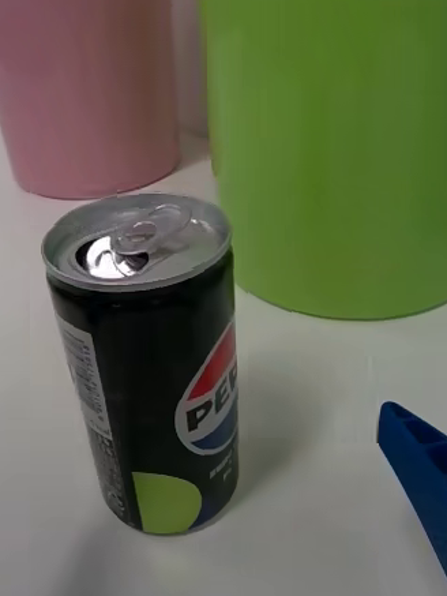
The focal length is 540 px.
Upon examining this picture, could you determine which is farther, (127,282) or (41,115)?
(41,115)

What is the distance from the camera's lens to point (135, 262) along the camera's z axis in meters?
0.135

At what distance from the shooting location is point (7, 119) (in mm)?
398

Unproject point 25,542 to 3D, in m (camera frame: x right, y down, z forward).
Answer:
(-0.068, 0.084, 0.183)

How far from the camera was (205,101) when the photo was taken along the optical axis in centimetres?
50.9

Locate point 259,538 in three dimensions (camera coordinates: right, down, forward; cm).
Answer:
(1.2, 8.0, 18.4)

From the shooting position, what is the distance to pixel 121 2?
35.0 centimetres

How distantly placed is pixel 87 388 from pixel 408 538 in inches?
4.60

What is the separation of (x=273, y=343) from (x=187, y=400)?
12.3cm

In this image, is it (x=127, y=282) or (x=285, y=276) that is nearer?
(x=127, y=282)

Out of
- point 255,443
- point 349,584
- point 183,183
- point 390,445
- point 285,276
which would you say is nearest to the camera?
point 390,445

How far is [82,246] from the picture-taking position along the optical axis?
0.468 feet

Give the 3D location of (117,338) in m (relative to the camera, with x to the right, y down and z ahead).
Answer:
(-0.026, 0.010, 0.133)

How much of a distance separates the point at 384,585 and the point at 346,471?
0.042 m

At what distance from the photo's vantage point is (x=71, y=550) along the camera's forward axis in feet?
0.592

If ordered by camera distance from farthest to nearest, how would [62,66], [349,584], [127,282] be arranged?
1. [62,66]
2. [349,584]
3. [127,282]

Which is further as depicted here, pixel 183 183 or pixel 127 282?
pixel 183 183

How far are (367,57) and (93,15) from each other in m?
0.222

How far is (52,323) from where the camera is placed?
0.284 m

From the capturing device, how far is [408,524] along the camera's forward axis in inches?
7.39

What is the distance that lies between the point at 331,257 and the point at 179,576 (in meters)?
0.153

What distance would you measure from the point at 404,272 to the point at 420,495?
0.153 metres

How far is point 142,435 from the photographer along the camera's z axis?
154mm
